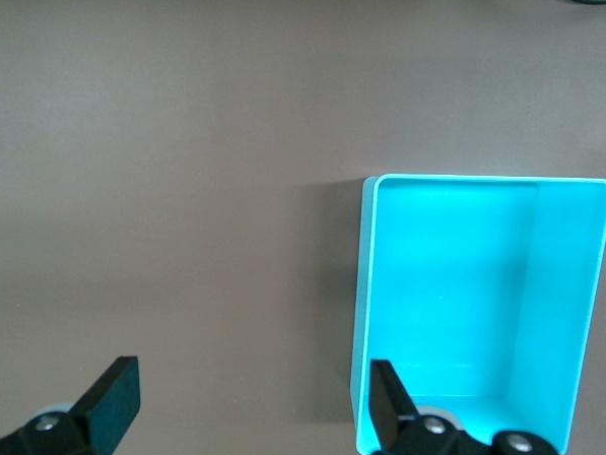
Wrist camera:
Under 260 mm from my fingertips to the turquoise bin at pixel 478,266? Reply YES or NO.
Answer:
NO.
